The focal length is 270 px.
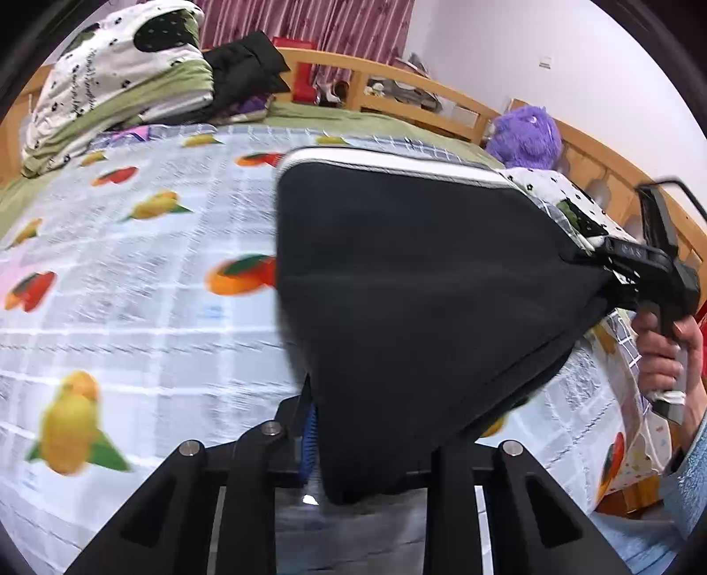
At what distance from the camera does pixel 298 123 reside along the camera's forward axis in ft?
1.982

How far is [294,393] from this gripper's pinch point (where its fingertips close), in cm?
2.9

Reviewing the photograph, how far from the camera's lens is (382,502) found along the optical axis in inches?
3.94

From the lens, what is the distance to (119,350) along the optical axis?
0.385 ft

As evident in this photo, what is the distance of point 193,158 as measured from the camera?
0.313 meters

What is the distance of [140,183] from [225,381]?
1.040 feet

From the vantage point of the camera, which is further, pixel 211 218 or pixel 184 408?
pixel 211 218

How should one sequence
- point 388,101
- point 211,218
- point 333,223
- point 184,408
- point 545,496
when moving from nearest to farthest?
1. point 545,496
2. point 184,408
3. point 333,223
4. point 211,218
5. point 388,101

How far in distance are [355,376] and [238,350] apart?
0.071 meters

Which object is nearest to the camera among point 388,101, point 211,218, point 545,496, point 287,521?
point 545,496

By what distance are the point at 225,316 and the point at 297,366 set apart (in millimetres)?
56

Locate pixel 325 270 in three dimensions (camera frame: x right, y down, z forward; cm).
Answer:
(-1.4, -2.3, 16.6)

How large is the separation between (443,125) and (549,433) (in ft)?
4.254

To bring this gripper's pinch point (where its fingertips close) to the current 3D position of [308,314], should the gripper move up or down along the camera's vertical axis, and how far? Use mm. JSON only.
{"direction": "up", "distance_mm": 31}

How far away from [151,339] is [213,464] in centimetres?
10.6

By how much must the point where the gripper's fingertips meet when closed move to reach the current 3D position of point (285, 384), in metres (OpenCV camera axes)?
(-0.032, 0.005, 0.003)

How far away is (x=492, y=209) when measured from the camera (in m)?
0.232

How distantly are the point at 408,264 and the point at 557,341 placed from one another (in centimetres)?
11.8

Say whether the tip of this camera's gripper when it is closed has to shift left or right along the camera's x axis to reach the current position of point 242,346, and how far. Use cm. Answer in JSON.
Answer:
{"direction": "left", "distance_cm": 5.9}

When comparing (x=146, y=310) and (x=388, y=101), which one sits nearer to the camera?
(x=146, y=310)

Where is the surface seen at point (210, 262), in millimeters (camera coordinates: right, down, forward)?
(-103, -34, 184)

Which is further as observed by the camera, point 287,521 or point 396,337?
point 396,337

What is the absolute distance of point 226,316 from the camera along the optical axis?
15.4 cm

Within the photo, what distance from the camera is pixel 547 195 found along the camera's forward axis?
678mm

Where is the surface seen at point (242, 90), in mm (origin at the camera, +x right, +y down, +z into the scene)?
(-265, -544, 481)

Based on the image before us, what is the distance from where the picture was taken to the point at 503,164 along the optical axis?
3.215 feet

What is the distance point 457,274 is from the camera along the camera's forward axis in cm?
17.4
